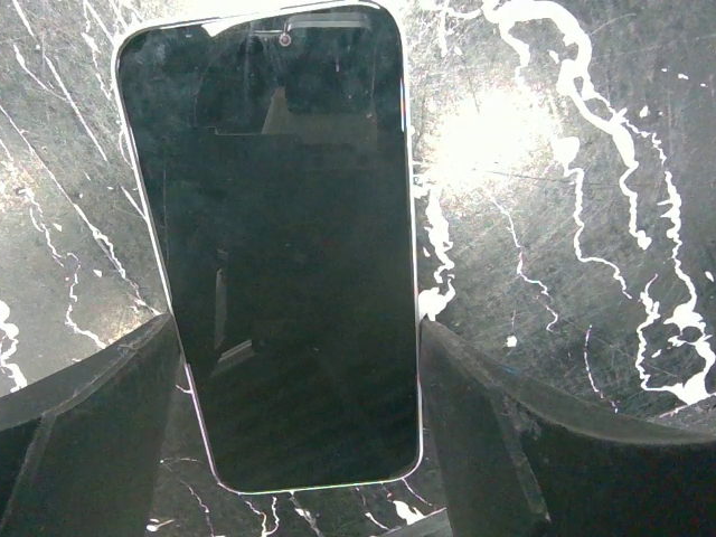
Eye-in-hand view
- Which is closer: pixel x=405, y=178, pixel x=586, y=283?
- Pixel x=405, y=178
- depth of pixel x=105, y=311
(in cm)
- Approximately 14.2 centimetres
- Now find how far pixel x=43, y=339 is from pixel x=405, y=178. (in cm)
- Approximately 12.2 centimetres
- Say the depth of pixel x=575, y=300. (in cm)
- Approximately 15.7 centimetres
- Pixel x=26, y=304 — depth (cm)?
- Approximately 13.9 centimetres
